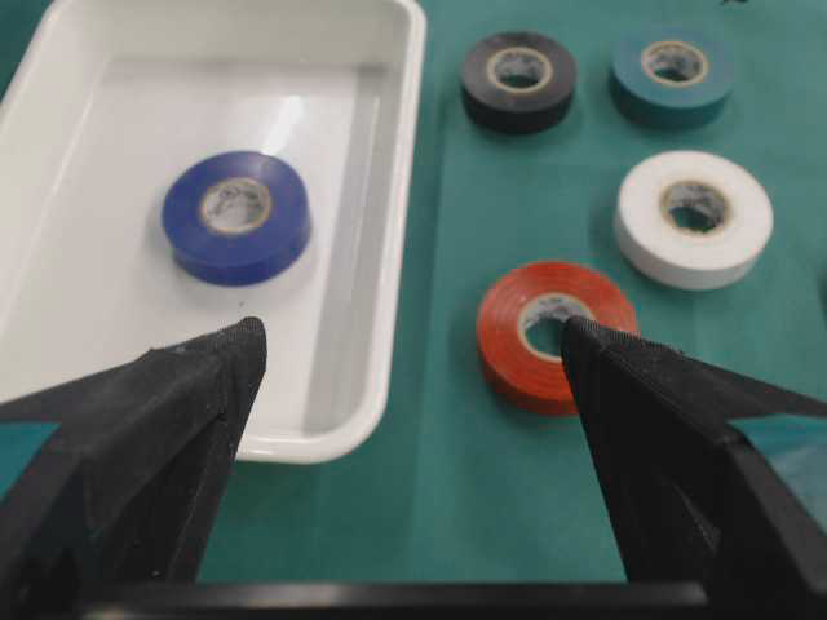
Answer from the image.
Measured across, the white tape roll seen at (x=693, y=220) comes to 75 millimeters.
